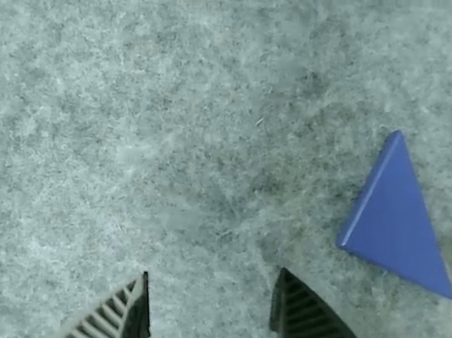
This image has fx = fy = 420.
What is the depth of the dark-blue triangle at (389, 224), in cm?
15.3
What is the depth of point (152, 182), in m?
0.164
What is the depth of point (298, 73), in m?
0.162
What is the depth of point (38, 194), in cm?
16.4
